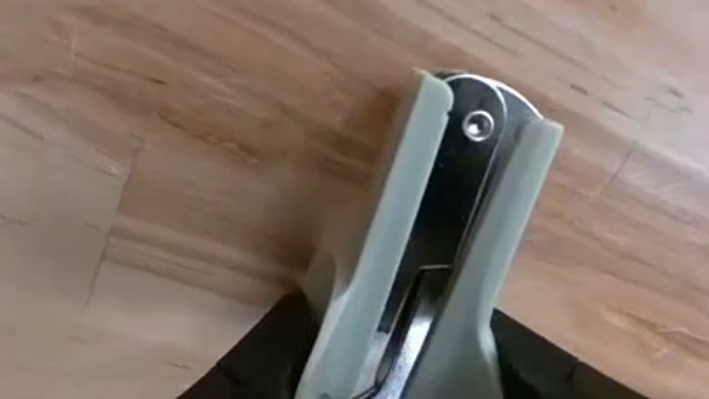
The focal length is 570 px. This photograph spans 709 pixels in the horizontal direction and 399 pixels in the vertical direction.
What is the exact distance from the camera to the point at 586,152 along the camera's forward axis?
10.1cm

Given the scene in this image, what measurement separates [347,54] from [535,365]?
51mm

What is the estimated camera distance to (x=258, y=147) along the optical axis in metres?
0.09

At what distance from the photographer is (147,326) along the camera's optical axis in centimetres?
11.0

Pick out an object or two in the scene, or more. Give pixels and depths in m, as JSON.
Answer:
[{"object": "grey staple remover", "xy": [418, 276], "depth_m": 0.088}]

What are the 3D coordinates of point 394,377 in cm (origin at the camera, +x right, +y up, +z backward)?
(0.6, -2.9, -9.1)

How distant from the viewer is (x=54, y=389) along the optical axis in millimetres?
117

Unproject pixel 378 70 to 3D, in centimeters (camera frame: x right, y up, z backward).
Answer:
(0.4, 2.0, -8.8)

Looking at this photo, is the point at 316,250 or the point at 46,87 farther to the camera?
the point at 316,250

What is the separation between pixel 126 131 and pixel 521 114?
61 millimetres

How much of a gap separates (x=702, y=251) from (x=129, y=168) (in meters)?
0.11

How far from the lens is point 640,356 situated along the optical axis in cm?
13.5

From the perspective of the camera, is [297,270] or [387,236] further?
[297,270]

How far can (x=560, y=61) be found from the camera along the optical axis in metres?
0.09

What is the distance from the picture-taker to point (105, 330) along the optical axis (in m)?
0.11

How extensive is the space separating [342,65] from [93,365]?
0.264ft

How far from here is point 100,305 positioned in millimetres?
106
